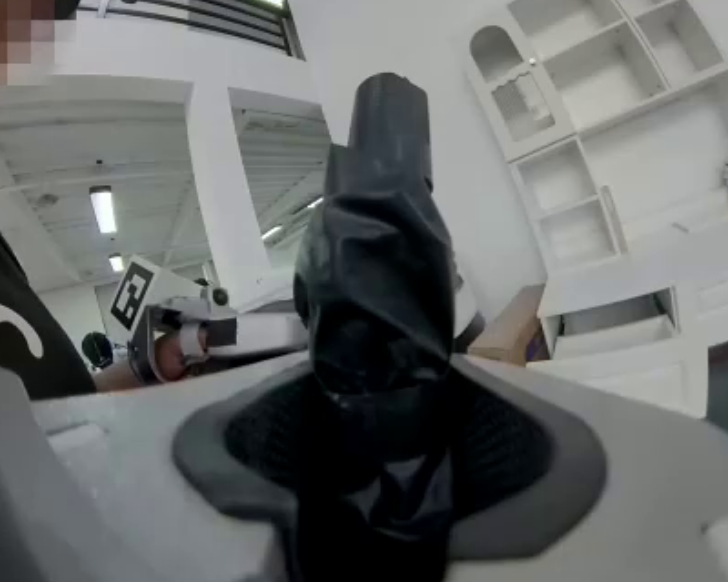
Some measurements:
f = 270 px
(1) Distance between the point @ (379, 275) and point (306, 30) please
Reply in plain English.
Solution: The direct distance between the point @ (379, 275) and point (306, 30) works out to 280.1cm.
(2) How far does the camera sit from point (212, 111)? Reply in plain English.
Solution: The distance from the camera to point (212, 111) is 127.5cm.
(3) I want to know how far point (157, 166) is from point (242, 350). Reply in plain English.
Solution: The real-world distance between point (157, 166) and point (242, 350) is approximately 308.7cm.
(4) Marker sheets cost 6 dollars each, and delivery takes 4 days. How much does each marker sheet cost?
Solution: 6 dollars
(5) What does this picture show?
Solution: A wide-angle, tilted view of a white indoor space, with a black-wrapped object in the middle foreground and white shelving on the right.
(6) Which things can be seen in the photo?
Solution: There is a black-wrapped object, a white shelving unit, a brown box, a black-and-white square marker and ceiling lights.
(7) What depth does the camera see the point @ (379, 275) at? Reply in plain English.
Solution: Measured from the camera, the point @ (379, 275) is 8.5cm away.
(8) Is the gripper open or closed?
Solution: It's not clear from this view.
